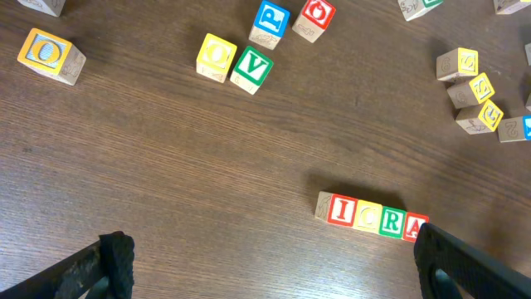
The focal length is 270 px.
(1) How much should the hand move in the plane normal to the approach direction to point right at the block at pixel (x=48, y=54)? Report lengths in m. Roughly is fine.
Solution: Left: 0.18 m and up: 0.05 m.
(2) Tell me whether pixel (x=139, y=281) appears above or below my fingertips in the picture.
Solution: Below.
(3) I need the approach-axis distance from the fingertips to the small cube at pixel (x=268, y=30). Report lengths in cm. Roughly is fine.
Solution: Approx. 22 cm.
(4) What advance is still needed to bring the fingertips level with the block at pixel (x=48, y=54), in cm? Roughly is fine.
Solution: Approx. 16 cm.
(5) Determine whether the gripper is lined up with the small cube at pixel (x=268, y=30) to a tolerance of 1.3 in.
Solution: No.
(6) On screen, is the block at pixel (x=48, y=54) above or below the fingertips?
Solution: Above.
